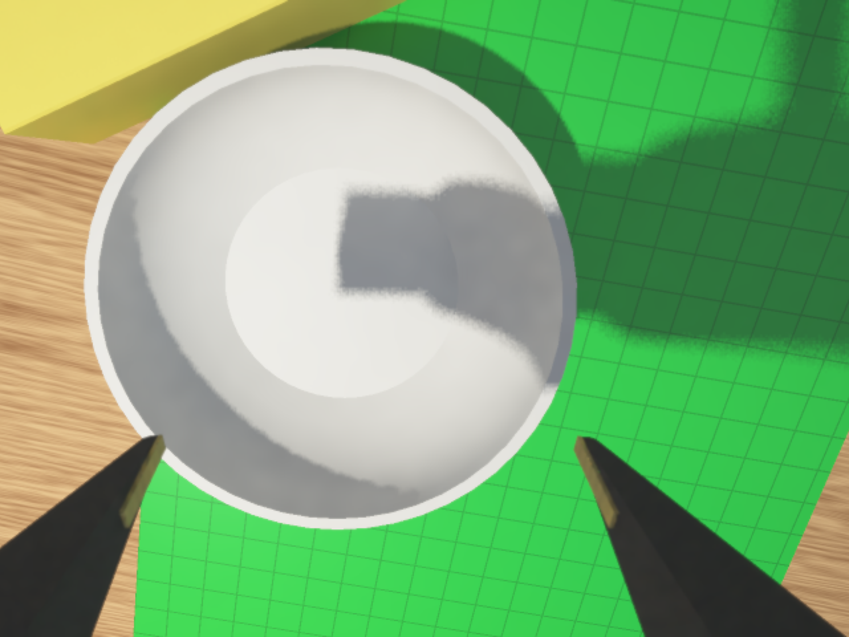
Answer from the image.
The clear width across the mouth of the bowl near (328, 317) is 5 in.
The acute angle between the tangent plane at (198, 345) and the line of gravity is 48 deg.
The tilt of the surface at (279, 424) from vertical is 48 deg.
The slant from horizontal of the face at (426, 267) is 0 deg.
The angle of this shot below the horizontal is 75 deg.
